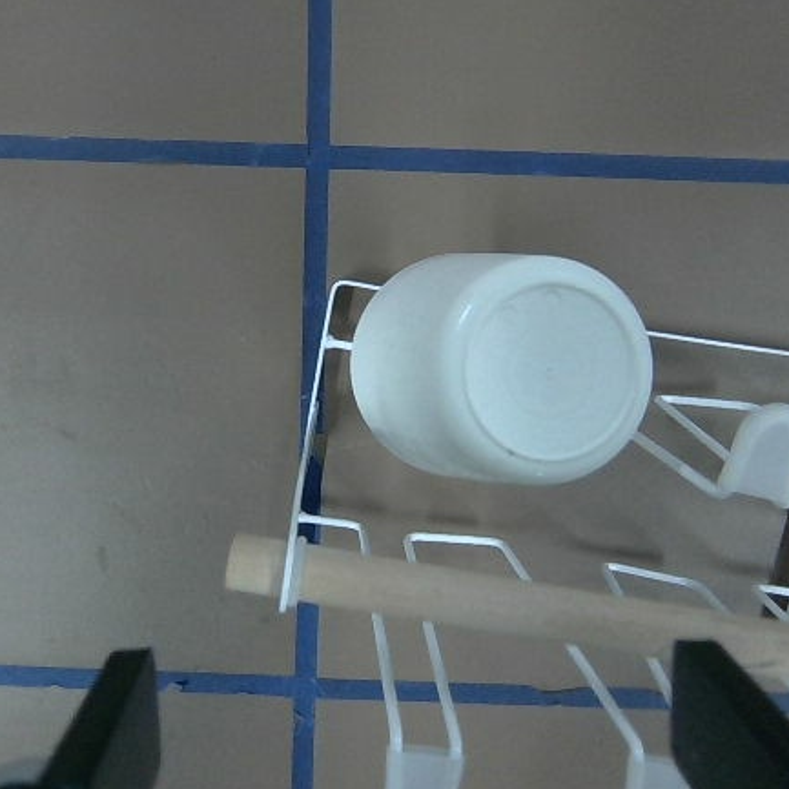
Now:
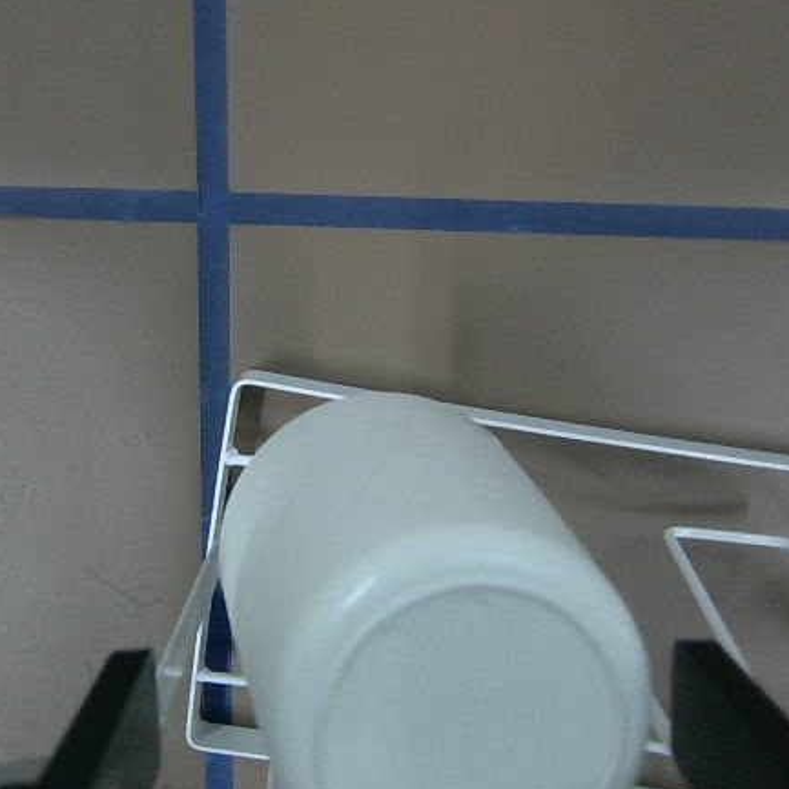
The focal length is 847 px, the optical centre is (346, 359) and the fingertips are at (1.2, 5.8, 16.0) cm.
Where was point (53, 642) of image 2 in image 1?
[181, 499]
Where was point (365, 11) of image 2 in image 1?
[434, 14]
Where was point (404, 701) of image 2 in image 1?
[512, 346]
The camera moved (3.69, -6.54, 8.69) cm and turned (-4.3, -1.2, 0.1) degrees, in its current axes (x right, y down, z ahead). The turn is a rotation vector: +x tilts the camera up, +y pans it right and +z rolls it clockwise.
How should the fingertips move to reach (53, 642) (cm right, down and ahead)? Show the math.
Same point in image 1: (181, 499)
Lens distortion: small
Without the rotation = (181, 499) rotated by (4.3, 1.2, -0.1) degrees = (201, 434)
Shift in y = 434 − 642 = -208 px
Pixels from centre = 434 − 359 = 75 px
Depth = (focal length × move down − pixels from centre × move ahead) ÷ shift = (847 × (-6.54) − 75 × 8.69) ÷ (-208) = (-5539.38 − 651.75) ÷ (-208) = -6191.13 ÷ (-208) = 29.8 cm
Right of the camera = (x − centre x) × depth ÷ focal length = (53 − 346) × 29.8 ÷ 847 = -10.3 cm
Down from the camera = (y − centre y) × depth ÷ focal length = (642 − 359) × 29.8 ÷ 847 = 10.0 cm
From the fingertips = (right, down, depth) − fingertips = (-10.3, 10.0, 29.8) − (1.2, 5.8, 16.0) = (-11.5, 4.2, 13.8) cm
If I closed now, would that point be between the fingertips? no
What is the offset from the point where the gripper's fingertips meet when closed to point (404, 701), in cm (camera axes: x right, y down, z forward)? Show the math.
Same point in image 1: (512, 346)
Lens distortion: small
Without the rotation = (512, 346) rotated by (4.3, 1.2, -0.1) degrees = (531, 282)
Shift in y = 282 − 701 = -419 px
Pixels from centre = 282 − 359 = -77 px
Depth = (focal length × move down − pixels from centre × move ahead) ÷ shift = (847 × (-6.54) − (-77) × 8.69) ÷ (-419) = (-5539.38 − (-669.13)) ÷ (-419) = -4870.25 ÷ (-419) = 11.6 cm
Right of the camera = (x − centre x) × depth ÷ focal length = (404 − 346) × 11.6 ÷ 847 = 0.8 cm
Down from the camera = (y − centre y) × depth ÷ focal length = (701 − 359) × 11.6 ÷ 847 = 4.7 cm
From the fingertips = (right, down, depth) − fingertips = (0.8, 4.7, 11.6) − (1.2, 5.8, 16.0) = (-0.4, -1.1, -4.4) cm
If I closed now, would that point be between the fingertips? maybe
